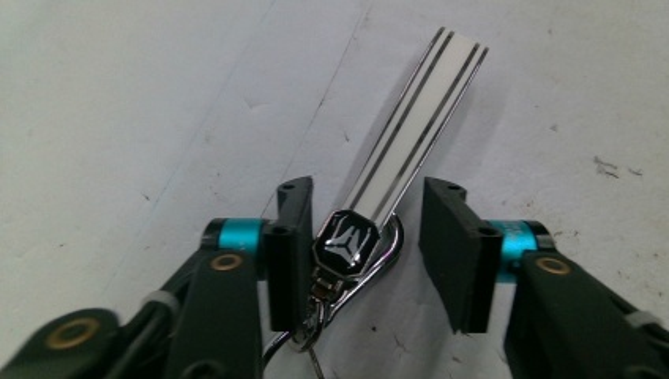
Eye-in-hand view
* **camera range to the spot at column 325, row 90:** 0.127 m.
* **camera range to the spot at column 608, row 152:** 0.119 m.
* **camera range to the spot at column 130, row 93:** 0.127 m.
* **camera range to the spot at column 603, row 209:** 0.113 m.
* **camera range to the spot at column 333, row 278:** 0.095 m.
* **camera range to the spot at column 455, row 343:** 0.101 m.
